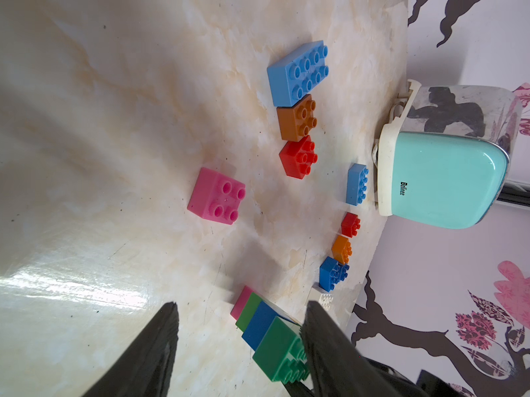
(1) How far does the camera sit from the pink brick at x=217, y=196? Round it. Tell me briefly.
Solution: Roughly 15 cm from the viewpoint.
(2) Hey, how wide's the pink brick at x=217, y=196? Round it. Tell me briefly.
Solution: Probably around 3 cm.
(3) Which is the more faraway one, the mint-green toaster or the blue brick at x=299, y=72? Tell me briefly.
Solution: My answer is the mint-green toaster.
